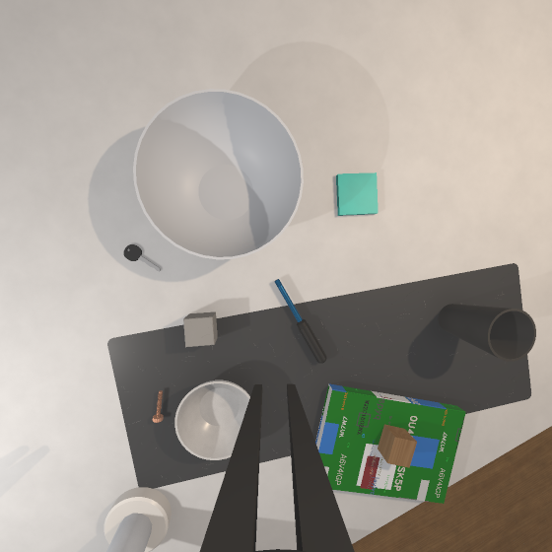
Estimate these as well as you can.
Compute the depth of the screwdriver at (304, 327) in camera coordinates. (Unit: cm) 40.8
Estimate how far from the lens the block at (396, 446) is. (Unit: cm) 39.6
Find out if the bolt at (158, 415) is farther than 60 centimetres from the camera
Yes or no? no
The tile at (357, 193) is how far from the camera? (Unit: cm) 41.3
The bowl at (218, 173) is how far from the camera? (Unit: cm) 39.5
